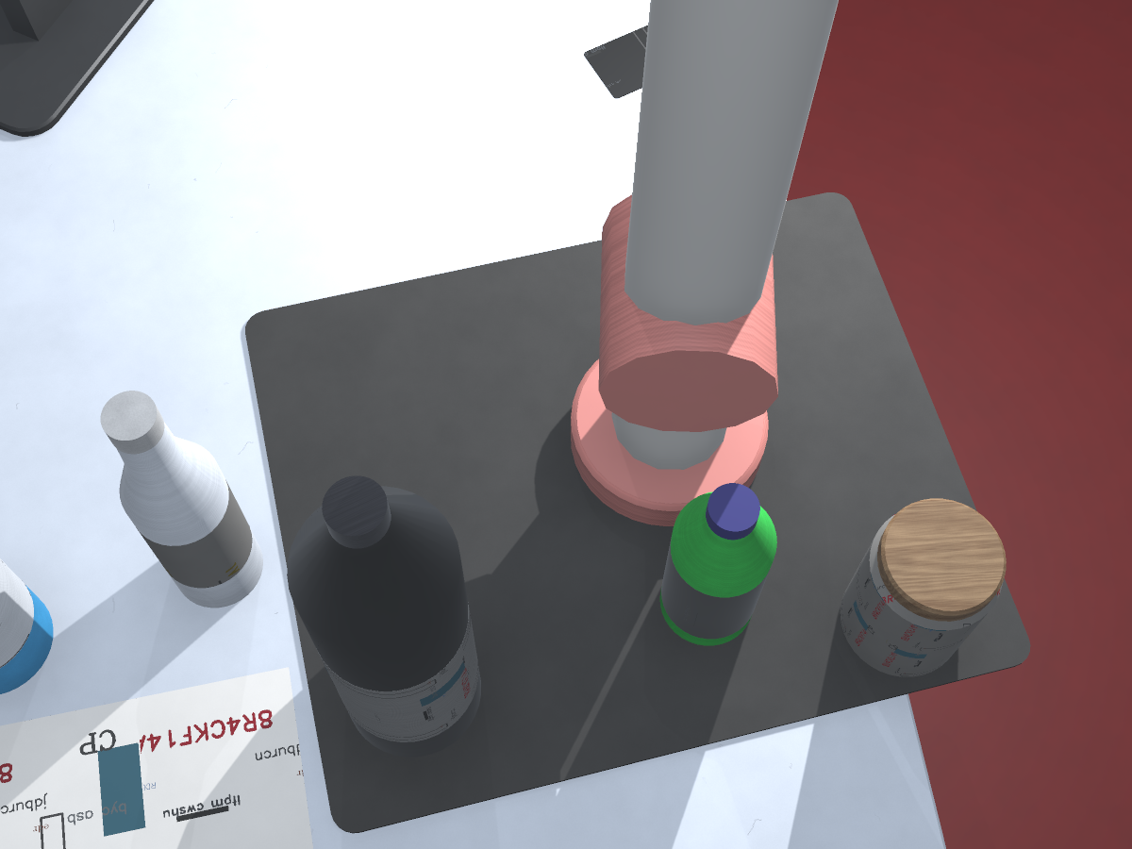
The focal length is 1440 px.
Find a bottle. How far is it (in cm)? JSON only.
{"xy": [182, 505], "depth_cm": 83.0}
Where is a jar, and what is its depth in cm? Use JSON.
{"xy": [923, 587], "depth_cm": 84.0}
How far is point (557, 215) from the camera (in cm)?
110.5
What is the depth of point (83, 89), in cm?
115.1
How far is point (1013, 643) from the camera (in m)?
0.955
